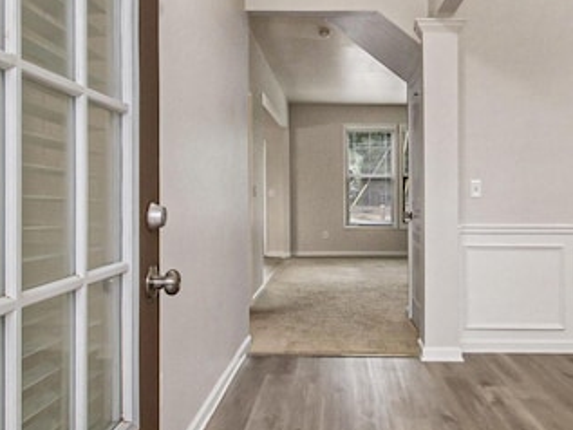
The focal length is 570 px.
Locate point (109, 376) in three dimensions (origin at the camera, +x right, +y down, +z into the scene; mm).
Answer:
(-312, 285, 1046)

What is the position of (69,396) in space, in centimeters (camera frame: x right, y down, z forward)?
(-34, 28, 93)

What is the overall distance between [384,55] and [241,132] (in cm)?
139

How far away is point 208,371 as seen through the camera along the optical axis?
8.87 ft

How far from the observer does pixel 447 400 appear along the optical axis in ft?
9.40

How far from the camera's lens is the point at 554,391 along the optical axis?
297 centimetres

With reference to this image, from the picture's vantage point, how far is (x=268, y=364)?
353 cm

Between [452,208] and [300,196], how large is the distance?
20.5ft

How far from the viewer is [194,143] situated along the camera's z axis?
96.1 inches

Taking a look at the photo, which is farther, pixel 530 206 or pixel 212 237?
pixel 530 206

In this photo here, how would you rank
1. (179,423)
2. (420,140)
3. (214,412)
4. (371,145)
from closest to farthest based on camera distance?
1. (179,423)
2. (214,412)
3. (420,140)
4. (371,145)

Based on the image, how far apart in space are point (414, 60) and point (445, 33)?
44cm

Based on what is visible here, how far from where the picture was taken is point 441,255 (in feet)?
11.5

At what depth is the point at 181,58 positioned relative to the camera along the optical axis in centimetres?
222

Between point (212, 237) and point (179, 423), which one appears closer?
point (179, 423)

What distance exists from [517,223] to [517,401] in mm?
1254

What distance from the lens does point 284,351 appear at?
3.79 meters

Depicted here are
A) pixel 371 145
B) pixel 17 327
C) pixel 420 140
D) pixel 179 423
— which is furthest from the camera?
pixel 371 145

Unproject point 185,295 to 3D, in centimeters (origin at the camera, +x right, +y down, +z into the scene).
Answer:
(-39, 31, 228)

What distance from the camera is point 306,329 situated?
440cm

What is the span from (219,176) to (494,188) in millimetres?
1837

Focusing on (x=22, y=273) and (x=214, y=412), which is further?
(x=214, y=412)

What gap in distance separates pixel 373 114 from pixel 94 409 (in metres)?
9.01
